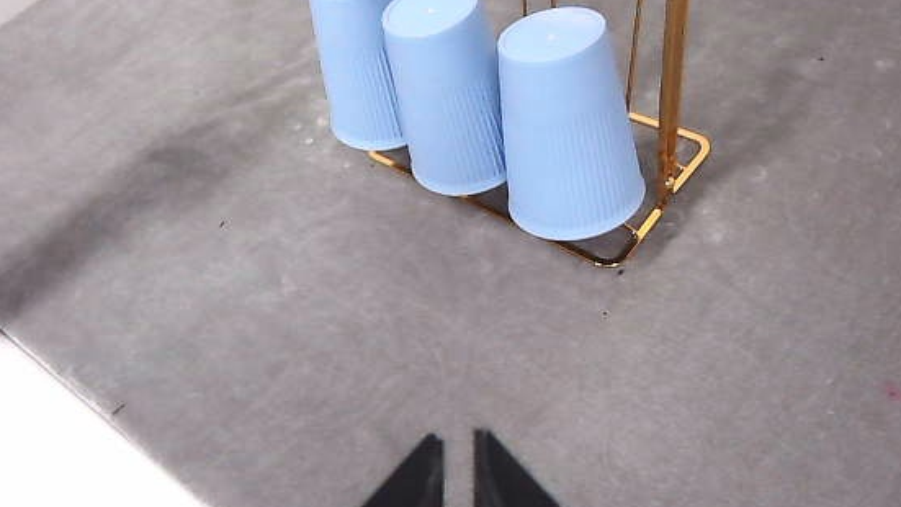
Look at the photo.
Query: What's your best estimate of how long the ribbed blue plastic cup @ 574,172 is? Use mm.
Result: That's around 124 millimetres.
Query: Checking: how far is the ribbed blue plastic cup @ 574,172 from my camera right now? Use mm.
Result: 395 millimetres, roughly.
Query: Could you tell me whether the ribbed blue plastic cup @ 574,172 would fit into a gap 100 millimetres wide? Reply YES or NO.
Result: YES
